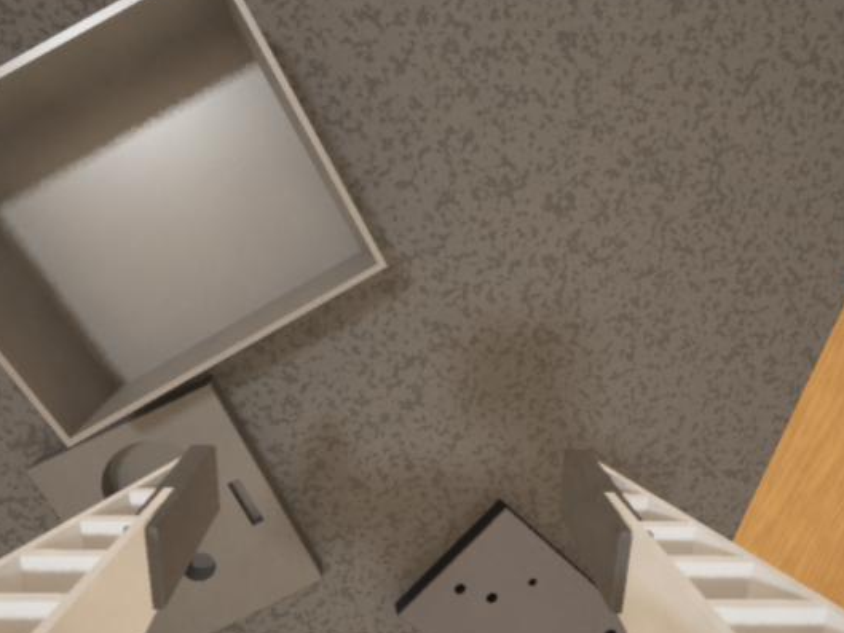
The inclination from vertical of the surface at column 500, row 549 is 90 deg.
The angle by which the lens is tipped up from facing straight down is 16 deg.
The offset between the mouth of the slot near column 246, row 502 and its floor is 0.6 cm.
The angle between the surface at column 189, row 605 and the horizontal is 0 deg.
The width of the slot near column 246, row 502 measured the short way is 0.6 cm.
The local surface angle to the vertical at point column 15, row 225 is 90 deg.
